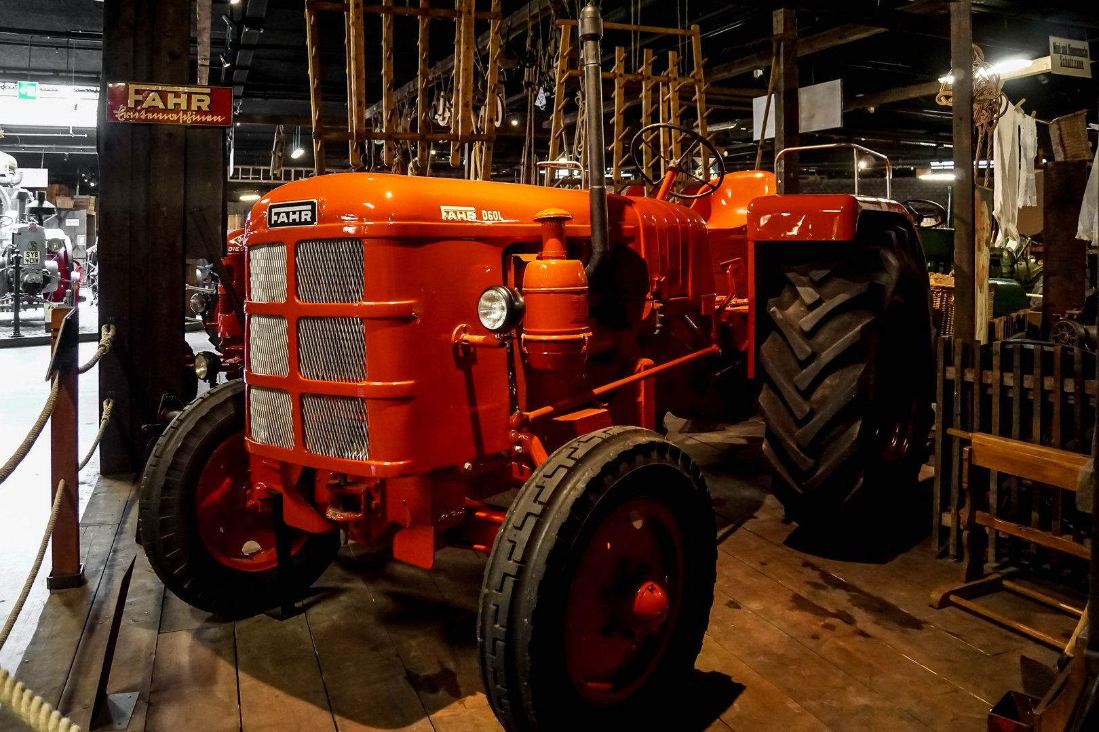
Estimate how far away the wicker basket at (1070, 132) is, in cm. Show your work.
Edge pixels: (1067, 114), (1073, 160)
Real span ≈ 30.9 cm
Span in the image = √((1073 − 1067)² + (160 − 114)²) = 46 px
Focal length ≈ 810 px
Distance from the camera = focal length × real span / span in the image = 810 × 30.9 / 46 = 544.1 cm
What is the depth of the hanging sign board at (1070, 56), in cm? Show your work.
Edge pixels: (1049, 56), (1089, 56)
Real span ≈ 23.3 cm
Span in the image = 1089 − 1049 = 40 px
Distance from the camera = focal length × real span / span in the image = 810 × 23.3 / 40 = 471.8 cm
